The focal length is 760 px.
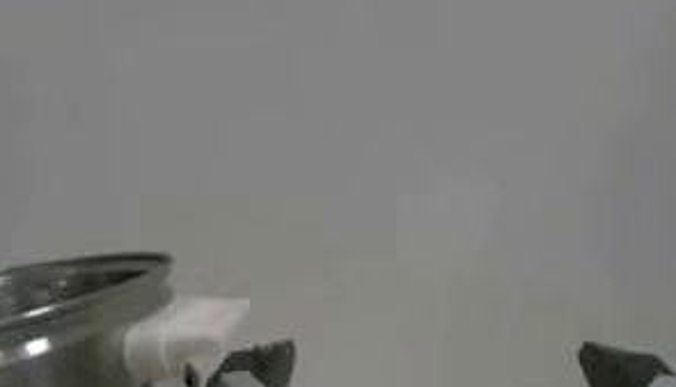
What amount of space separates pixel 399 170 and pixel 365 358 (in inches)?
6.64

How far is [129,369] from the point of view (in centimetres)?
35.4

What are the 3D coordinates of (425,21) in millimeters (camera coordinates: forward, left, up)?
(649, -76, 148)

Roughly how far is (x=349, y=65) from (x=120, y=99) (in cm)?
19.8

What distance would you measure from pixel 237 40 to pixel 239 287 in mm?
214

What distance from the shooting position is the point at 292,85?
659 millimetres

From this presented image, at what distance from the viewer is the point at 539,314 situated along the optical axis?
66.1 centimetres

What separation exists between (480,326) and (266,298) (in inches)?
7.44

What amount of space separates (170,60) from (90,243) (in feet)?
0.57

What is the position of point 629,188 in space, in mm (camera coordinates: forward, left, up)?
(650, -257, 4)

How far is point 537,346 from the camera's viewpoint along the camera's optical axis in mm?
662

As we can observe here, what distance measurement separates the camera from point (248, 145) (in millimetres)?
665

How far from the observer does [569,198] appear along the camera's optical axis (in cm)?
65.3

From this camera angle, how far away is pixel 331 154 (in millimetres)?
662

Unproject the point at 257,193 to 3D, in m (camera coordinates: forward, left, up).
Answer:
(0.668, 0.068, 0.000)

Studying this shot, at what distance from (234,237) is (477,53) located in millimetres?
264

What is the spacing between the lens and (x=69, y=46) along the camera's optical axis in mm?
665

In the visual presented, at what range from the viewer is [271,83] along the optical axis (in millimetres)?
660
